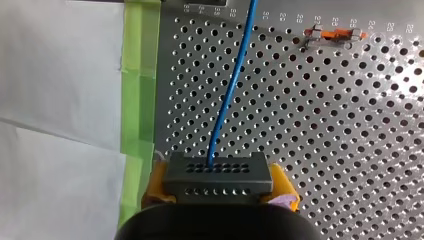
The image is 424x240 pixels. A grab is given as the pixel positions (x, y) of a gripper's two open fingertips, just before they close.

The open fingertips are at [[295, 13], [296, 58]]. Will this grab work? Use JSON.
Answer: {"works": false, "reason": "misses"}

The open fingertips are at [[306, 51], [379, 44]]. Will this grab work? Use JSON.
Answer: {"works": false, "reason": "slips"}

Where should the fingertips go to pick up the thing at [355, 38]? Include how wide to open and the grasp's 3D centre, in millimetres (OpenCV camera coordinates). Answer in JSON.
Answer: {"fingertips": [[295, 34], [370, 33]], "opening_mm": 80, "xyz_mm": [135, -108, 344]}

